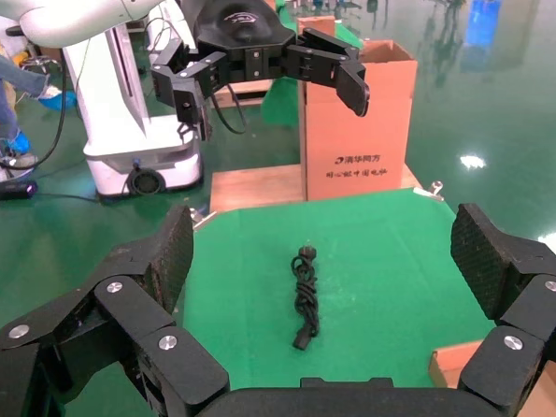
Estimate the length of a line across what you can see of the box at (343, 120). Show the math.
Real size ≈ 41.4 cm
Opposite edges: (304, 122), (409, 117)
Apparent size = √((409 − 304)² + (122 − 117)²) = 105 px
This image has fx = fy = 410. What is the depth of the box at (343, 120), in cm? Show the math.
Distance = focal length × real size / apparent size = 410 × 41.4 / 105 = 161.7 cm
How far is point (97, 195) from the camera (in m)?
2.569
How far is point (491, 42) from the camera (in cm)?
413.8
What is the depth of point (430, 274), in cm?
79.0
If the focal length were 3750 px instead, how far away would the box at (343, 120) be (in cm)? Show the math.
Distance = focal length × real size / apparent size = 3750 × 41.4 / 105 = 1478.6 cm
